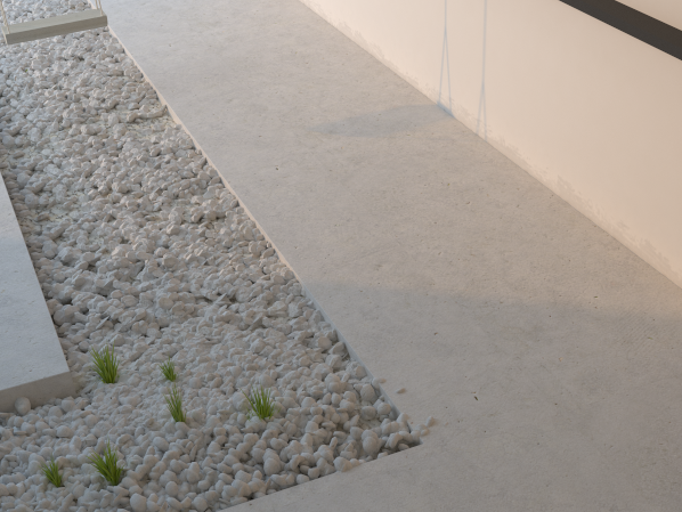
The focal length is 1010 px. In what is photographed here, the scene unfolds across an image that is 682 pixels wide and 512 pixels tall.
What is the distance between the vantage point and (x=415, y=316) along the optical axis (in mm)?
3239

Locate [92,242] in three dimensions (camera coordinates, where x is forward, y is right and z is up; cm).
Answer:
(389, -95, 5)

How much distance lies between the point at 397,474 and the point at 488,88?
2.07 m

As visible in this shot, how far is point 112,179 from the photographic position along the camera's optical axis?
168 inches

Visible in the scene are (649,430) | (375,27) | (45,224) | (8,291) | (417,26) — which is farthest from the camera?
(375,27)

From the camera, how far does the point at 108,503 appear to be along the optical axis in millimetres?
2596

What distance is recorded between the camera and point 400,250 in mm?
3601

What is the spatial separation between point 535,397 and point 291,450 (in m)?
0.72

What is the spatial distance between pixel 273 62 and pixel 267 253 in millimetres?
1858

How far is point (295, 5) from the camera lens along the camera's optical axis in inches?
237

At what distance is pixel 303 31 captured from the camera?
563cm

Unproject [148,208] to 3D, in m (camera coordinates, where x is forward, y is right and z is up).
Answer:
(4.07, -0.77, 0.19)

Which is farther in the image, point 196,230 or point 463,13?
point 463,13

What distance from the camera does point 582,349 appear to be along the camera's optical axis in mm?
3036

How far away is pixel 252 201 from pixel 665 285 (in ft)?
5.21

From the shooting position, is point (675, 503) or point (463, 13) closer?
point (675, 503)

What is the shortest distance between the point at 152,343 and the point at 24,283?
0.54m

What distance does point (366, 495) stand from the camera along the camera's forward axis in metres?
2.55

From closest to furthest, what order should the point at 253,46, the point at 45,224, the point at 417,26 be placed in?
1. the point at 45,224
2. the point at 417,26
3. the point at 253,46

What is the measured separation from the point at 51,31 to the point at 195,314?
1975 millimetres

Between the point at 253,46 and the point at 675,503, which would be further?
the point at 253,46

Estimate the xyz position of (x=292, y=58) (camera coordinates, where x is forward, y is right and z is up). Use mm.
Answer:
(5294, -247, 987)

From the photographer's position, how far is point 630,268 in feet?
11.2
